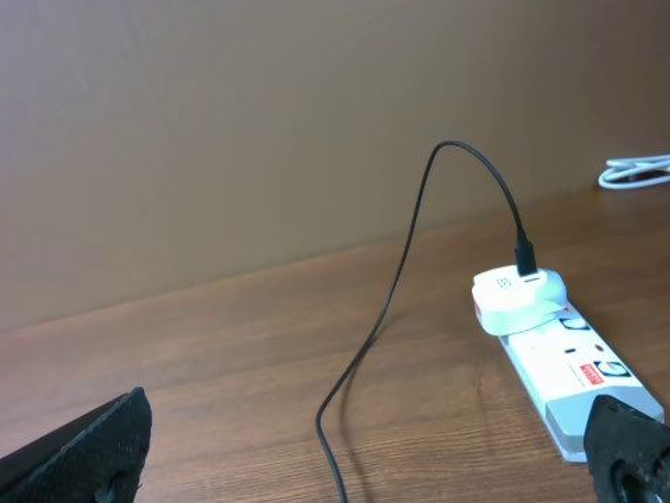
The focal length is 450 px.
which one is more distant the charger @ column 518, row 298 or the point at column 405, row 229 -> The point at column 405, row 229.
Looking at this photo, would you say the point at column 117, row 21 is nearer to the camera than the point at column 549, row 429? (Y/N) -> N.
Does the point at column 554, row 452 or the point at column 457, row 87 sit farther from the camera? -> I'd go with the point at column 457, row 87.
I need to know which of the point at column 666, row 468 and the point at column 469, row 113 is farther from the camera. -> My answer is the point at column 469, row 113.
